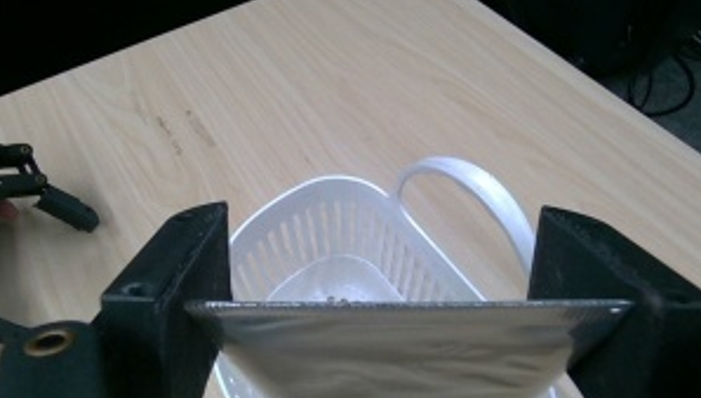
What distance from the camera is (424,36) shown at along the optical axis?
49.1cm

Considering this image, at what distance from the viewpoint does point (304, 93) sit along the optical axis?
0.445 meters

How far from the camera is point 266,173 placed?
39.3cm

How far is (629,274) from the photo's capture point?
7.6cm

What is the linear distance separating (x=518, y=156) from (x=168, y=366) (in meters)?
0.372

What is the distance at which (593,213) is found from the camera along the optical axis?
0.370 metres

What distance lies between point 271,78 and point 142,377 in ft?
1.353

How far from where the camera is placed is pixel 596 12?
1.262 m

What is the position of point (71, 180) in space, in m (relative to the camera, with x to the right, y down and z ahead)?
(-0.219, -0.015, 0.391)

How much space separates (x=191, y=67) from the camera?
468 millimetres

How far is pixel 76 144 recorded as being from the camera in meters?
0.412

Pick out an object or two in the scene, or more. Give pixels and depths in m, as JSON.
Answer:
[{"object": "flat grey pouch", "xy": [410, 370], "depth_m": 0.077}]

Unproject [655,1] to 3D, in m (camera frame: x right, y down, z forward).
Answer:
(0.728, -0.473, 1.246)

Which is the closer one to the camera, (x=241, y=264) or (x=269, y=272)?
(x=241, y=264)

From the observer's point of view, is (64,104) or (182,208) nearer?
(182,208)

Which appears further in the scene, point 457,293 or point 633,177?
point 633,177

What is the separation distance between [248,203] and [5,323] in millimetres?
168
